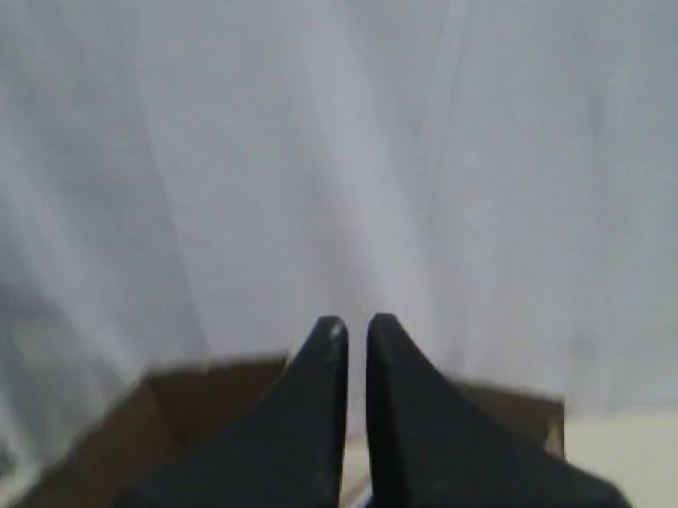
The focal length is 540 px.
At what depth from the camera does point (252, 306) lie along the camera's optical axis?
0.608 meters

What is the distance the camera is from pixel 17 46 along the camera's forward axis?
0.513 meters

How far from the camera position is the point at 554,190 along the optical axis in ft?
1.682

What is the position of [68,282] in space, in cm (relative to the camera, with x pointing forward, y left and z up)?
(62.2, 30.6, -3.1)

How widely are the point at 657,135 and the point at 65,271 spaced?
2.013ft

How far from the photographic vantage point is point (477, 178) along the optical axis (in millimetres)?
516

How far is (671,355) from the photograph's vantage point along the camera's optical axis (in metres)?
0.574

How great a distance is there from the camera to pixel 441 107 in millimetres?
490

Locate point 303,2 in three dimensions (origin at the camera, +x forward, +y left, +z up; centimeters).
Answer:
(46.4, 3.1, 21.7)

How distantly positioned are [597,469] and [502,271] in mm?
216

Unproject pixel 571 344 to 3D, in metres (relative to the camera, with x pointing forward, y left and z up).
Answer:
(0.582, -0.244, -0.094)

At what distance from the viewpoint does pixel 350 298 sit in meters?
0.588

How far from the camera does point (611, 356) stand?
0.584m

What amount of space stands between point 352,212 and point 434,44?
17.4cm

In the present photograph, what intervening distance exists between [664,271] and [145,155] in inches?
20.52

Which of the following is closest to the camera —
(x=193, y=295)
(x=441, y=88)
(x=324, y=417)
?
(x=324, y=417)

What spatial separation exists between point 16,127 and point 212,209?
211 mm

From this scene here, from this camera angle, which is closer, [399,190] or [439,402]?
[439,402]

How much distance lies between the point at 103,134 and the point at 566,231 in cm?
46.3

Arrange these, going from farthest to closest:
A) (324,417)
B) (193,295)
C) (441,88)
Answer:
(193,295) > (441,88) > (324,417)

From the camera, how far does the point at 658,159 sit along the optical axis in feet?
1.607

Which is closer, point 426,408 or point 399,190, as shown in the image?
point 426,408

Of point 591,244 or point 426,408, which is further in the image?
point 591,244
